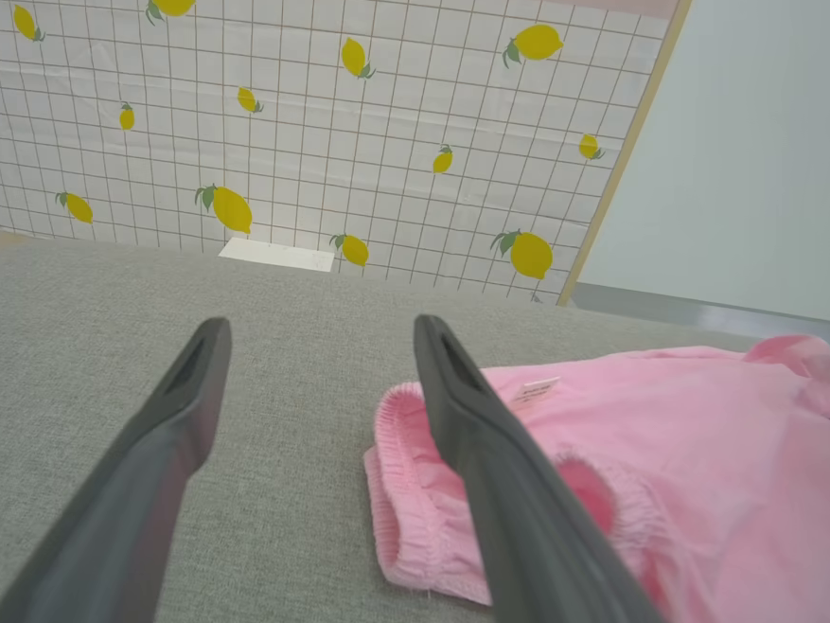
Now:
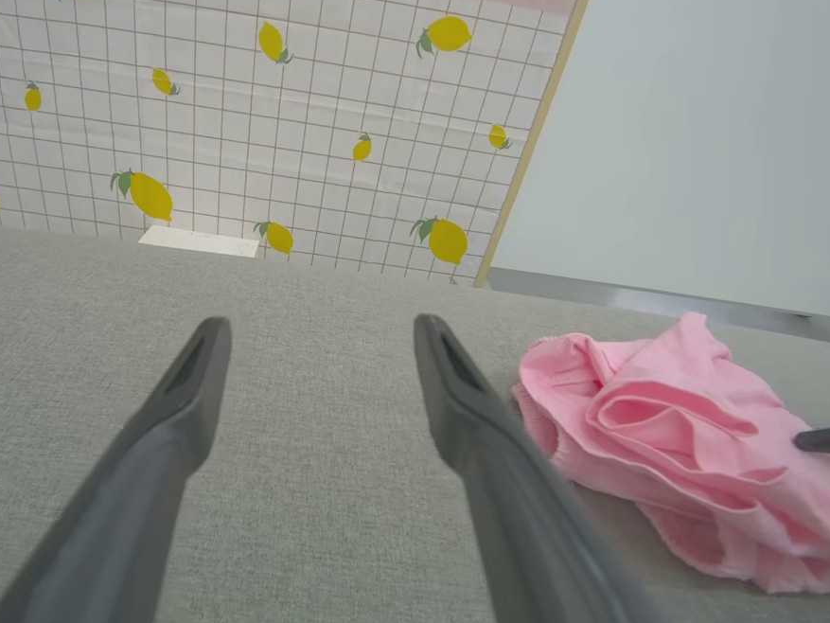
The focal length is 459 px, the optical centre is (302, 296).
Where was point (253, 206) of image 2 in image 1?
[330, 219]
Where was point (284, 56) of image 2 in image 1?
[366, 71]
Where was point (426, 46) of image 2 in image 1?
[513, 56]
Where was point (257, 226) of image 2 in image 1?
[333, 239]
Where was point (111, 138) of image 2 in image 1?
[197, 155]
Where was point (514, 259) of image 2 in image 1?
[604, 275]
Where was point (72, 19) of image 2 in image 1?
[165, 42]
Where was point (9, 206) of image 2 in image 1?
[102, 219]
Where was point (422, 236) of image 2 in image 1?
[503, 249]
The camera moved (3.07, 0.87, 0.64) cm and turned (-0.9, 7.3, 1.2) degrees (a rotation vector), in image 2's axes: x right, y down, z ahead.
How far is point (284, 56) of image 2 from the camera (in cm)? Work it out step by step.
Same point in image 1: (366, 71)
Lens distortion: small
Corrected for the turn = (366, 71) rotated by (0.9, -7.3, -1.2) degrees = (303, 63)
Shift in x = 303 − 284 = 19 px
Pixels from centre = 303 − 302 = 1 px
Depth = (focal length × move right − pixels from centre × move ahead) / shift = (459 × 3.07 − 1 × 0.64) / 19 = (1409.13 − 0.64) / 19 = 1408.49 / 19 = 74.1 cm
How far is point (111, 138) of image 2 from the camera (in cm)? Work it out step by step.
Same point in image 1: (197, 155)
Lens distortion: small
Corrected for the turn = (197, 155) rotated by (0.9, -7.3, -1.2) degrees = (129, 144)
Shift in x = 129 − 111 = 18 px
Pixels from centre = 129 − 302 = -173 px
Depth = (focal length × move right − pixels from centre × move ahead) / shift = (459 × 3.07 − (-173) × 0.64) / 18 = (1409.13 − (-110.72)) / 18 = 1519.85 / 18 = 84.4 cm
